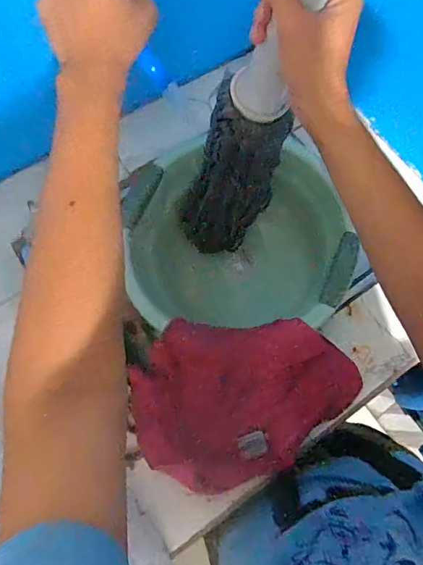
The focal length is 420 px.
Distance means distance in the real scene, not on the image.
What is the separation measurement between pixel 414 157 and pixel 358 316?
11.26 inches

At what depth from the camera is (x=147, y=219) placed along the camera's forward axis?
0.700 metres

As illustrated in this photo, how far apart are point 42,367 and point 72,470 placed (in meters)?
0.061

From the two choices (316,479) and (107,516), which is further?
(316,479)

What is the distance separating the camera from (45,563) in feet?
0.715

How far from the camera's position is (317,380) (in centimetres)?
59.6

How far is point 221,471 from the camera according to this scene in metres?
0.583

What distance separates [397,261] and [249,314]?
0.433 meters

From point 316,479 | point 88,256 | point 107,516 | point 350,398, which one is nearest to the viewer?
point 107,516

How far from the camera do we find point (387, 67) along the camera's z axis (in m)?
0.598

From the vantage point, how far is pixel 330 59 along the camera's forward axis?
0.965 ft

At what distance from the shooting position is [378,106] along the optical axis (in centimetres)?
66.5

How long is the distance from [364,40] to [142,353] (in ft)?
1.850

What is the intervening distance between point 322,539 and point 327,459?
204 millimetres

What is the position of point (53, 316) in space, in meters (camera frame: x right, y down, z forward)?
(-0.100, 0.020, 0.281)

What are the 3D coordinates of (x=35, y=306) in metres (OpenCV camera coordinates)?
(-0.111, 0.014, 0.279)

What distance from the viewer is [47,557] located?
21.9 centimetres

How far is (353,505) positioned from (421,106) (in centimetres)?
53.6

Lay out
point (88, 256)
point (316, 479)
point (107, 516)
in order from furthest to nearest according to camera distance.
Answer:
point (316, 479) → point (88, 256) → point (107, 516)

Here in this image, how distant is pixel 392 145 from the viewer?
0.696 m

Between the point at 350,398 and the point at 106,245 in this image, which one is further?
the point at 350,398

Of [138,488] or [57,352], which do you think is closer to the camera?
[57,352]

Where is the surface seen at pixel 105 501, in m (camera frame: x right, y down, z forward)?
(-0.060, 0.124, 0.261)
